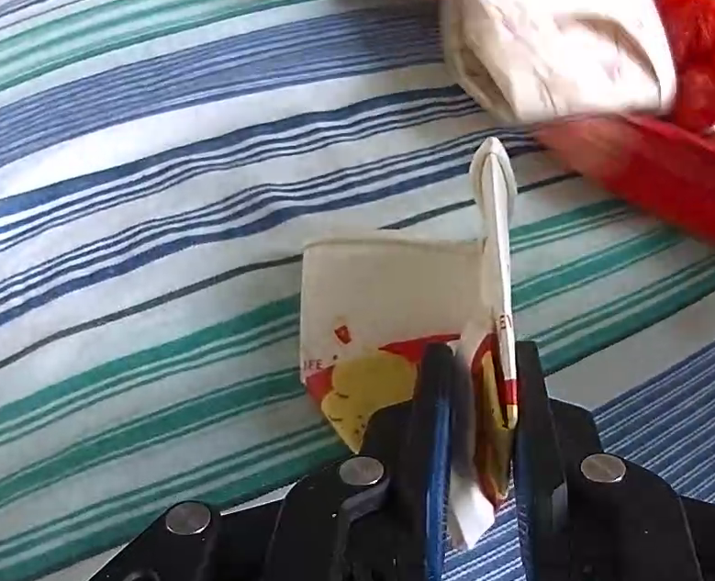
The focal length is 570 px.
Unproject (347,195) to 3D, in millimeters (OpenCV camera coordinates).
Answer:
(-4, -30, 181)

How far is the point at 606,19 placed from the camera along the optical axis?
181 millimetres

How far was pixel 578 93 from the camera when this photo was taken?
0.184 m

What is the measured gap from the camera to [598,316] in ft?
0.519

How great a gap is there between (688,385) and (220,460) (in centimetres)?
13.2

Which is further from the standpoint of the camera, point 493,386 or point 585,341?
point 585,341

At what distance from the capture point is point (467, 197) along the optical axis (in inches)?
7.14

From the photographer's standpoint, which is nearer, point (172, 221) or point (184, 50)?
point (172, 221)

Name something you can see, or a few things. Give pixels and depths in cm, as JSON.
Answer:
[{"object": "flattened white paper cup", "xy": [380, 307], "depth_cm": 13.6}, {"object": "round table", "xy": [114, 178], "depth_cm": 18.3}]

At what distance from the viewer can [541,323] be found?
0.157 meters

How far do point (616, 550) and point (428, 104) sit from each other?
0.179 meters

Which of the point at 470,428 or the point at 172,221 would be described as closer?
the point at 470,428

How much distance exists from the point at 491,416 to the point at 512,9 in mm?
148

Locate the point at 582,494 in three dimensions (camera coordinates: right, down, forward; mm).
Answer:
(30, 29, 71)

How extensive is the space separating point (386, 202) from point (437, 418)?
10.3cm

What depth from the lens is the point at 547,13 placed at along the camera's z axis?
17.9cm

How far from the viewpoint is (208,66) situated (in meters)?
0.216

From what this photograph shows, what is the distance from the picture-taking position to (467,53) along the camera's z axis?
196 mm
